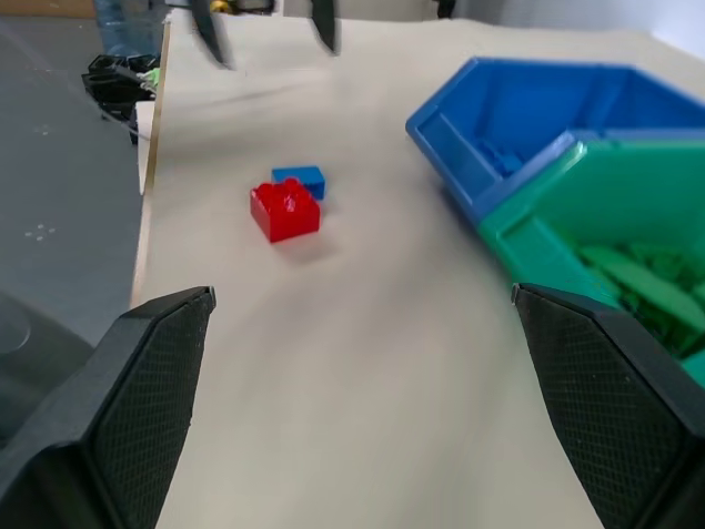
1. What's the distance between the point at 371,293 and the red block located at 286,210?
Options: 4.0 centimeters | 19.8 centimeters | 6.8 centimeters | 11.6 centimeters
6.8 centimeters
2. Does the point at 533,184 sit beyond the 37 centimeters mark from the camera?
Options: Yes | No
No
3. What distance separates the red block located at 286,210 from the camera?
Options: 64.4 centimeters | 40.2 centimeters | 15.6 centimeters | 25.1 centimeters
25.1 centimeters
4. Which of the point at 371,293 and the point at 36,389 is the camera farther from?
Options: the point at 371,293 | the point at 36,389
the point at 36,389
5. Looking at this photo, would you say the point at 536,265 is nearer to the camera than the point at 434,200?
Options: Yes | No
Yes
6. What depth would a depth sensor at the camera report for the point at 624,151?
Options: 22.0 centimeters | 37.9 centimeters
22.0 centimeters
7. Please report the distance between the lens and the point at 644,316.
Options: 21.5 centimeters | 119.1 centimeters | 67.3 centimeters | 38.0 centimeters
21.5 centimeters
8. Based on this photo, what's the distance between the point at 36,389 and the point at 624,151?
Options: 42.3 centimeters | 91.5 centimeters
42.3 centimeters
